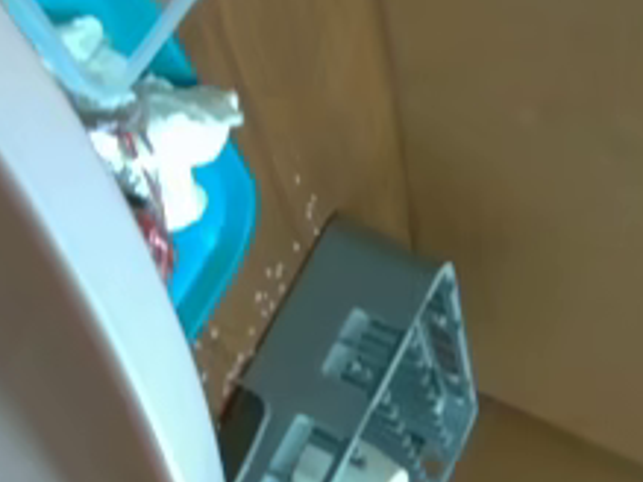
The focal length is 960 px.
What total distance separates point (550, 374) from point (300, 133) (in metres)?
0.592

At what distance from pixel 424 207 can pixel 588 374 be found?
0.986ft

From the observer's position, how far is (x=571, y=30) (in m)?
0.660

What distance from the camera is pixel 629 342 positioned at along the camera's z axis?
982 millimetres

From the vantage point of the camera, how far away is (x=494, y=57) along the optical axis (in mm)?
720

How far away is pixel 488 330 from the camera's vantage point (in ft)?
3.746

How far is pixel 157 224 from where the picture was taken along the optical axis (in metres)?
0.440

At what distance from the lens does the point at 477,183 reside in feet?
2.888

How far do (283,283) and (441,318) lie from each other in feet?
0.632

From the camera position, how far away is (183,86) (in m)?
0.493

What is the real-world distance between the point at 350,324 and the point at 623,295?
29.5cm

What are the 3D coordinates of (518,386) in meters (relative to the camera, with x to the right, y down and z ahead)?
(0.245, 0.184, 1.239)

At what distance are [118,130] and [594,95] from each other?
41.5 cm

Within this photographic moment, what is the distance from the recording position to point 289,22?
0.614 meters

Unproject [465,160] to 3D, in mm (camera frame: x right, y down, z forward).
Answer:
(124, -71, 859)

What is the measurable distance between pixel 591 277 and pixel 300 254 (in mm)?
301

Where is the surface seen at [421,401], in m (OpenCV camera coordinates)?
(0.096, 0.158, 0.956)

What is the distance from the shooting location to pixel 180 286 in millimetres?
597
